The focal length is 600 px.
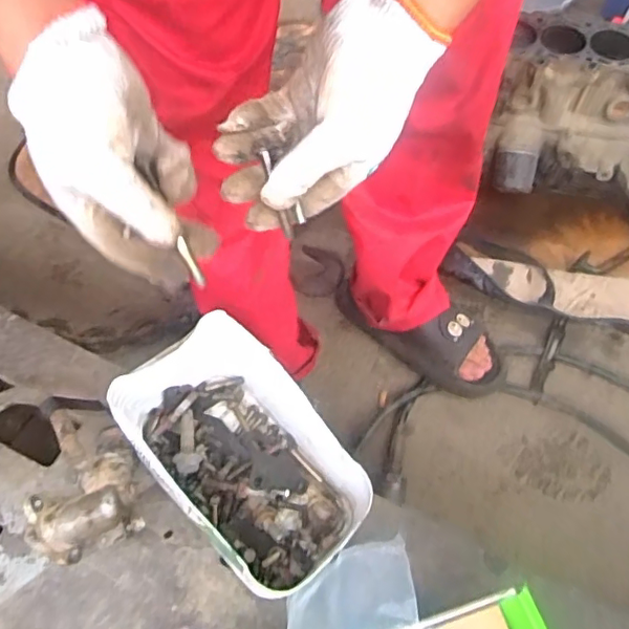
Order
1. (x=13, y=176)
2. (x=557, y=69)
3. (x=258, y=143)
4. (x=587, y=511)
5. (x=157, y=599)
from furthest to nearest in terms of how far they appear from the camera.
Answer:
(x=13, y=176)
(x=557, y=69)
(x=587, y=511)
(x=157, y=599)
(x=258, y=143)

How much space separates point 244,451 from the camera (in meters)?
0.530

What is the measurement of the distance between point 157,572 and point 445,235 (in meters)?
0.495

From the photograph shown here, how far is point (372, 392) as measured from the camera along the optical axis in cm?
85.8

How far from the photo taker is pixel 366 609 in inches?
17.28

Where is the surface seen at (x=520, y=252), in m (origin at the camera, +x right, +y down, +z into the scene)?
(0.337, -0.102, 0.978)

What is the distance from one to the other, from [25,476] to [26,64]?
1.194 ft

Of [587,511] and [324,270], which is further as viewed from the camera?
[324,270]

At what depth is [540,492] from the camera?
2.536 feet

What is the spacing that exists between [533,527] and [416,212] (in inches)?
16.40

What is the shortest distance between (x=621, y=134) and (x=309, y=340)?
617 millimetres

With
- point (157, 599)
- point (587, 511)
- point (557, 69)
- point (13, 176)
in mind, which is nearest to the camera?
point (157, 599)

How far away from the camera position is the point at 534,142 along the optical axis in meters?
0.990

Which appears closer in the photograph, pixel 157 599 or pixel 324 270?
pixel 157 599

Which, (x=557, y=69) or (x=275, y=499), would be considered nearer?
(x=275, y=499)

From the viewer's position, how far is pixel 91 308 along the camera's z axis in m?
0.926

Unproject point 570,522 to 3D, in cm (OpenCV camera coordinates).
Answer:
(31.9, 25.9, 74.4)

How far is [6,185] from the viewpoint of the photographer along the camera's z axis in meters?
1.074

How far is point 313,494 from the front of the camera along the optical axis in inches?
20.89

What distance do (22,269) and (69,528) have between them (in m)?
0.626

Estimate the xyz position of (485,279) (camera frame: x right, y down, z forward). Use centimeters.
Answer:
(25.6, -5.3, 89.3)

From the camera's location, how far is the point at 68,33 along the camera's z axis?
0.324 metres

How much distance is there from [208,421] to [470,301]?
1.753ft
